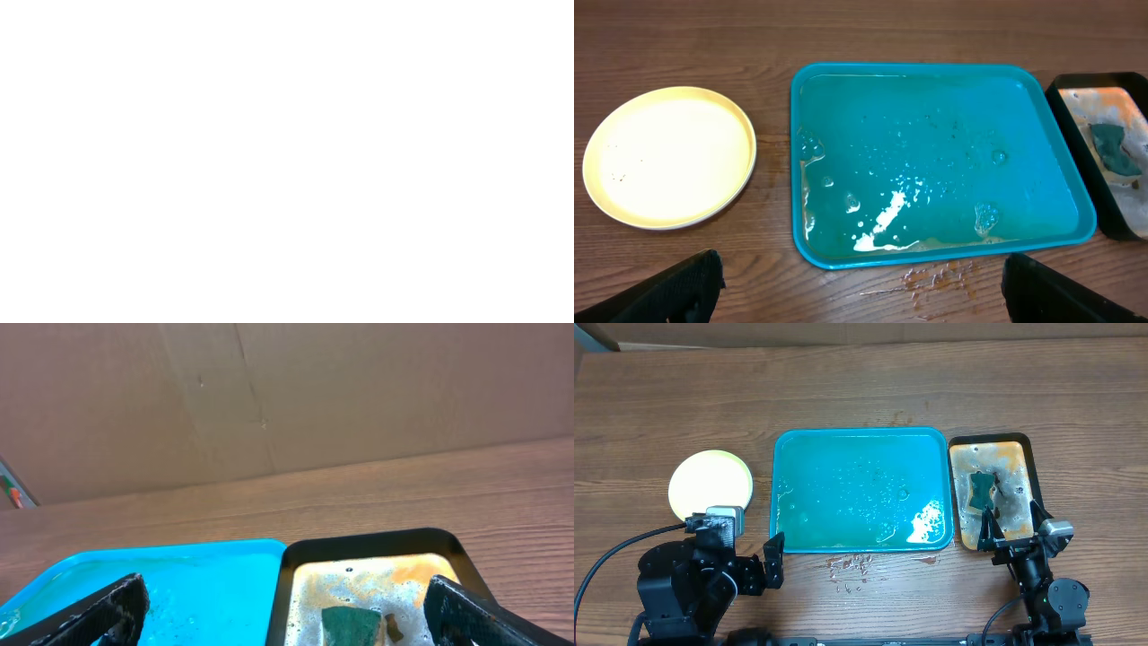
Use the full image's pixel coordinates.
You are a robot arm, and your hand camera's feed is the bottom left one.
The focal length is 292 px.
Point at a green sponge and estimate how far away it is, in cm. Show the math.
Position in the image: (352, 626)
Opposite edges: (323, 625), (379, 625)
Size in pixels = 379 - 323 = 56 px
True size ~ 4.8 cm
Distance = focal length * true size / size in pixels = 292 * 4.8 / 56 = 25.0 cm
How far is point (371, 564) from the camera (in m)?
0.34
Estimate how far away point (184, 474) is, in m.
0.70
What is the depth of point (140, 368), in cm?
59.3
